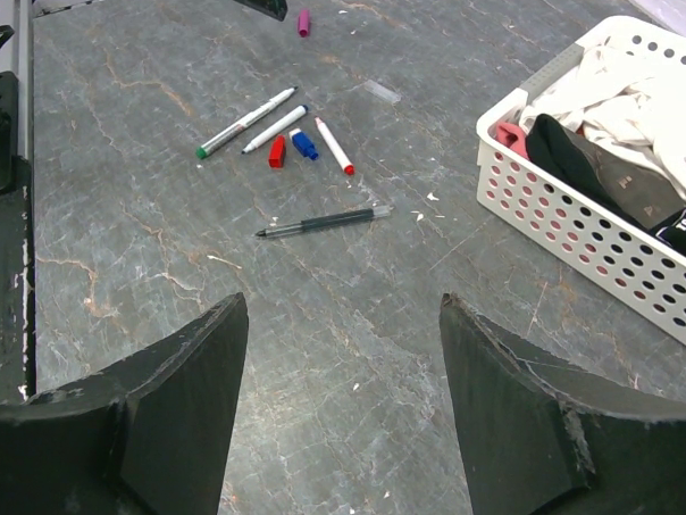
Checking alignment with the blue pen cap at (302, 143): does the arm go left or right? The blue pen cap at (302, 143)? left.
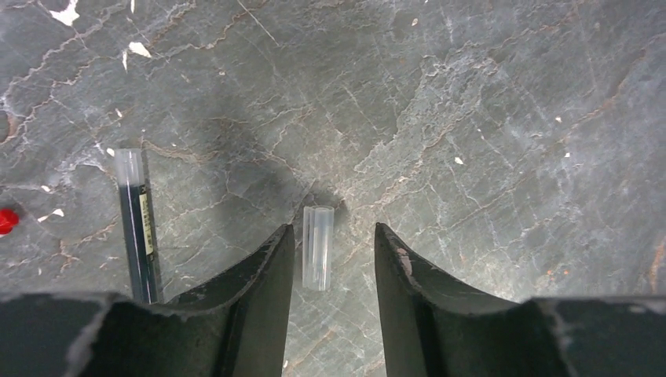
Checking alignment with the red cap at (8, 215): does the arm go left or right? The red cap at (8, 215)? left.
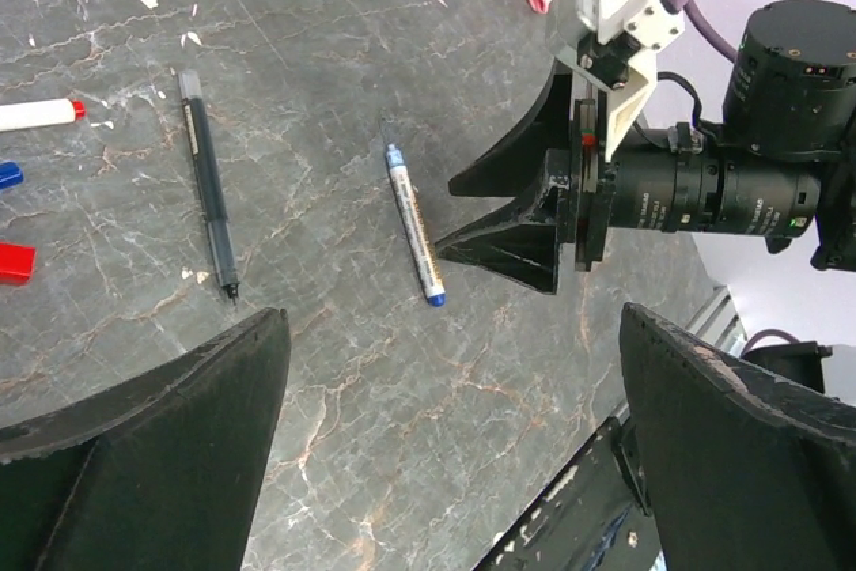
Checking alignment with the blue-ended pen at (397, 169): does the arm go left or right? The blue-ended pen at (397, 169)? left.
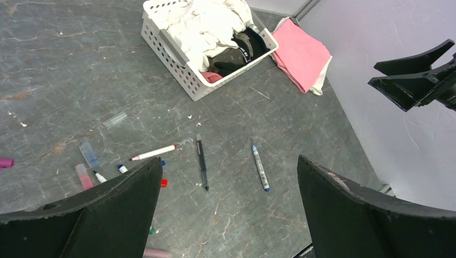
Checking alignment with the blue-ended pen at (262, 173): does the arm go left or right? The blue-ended pen at (262, 173)? right.
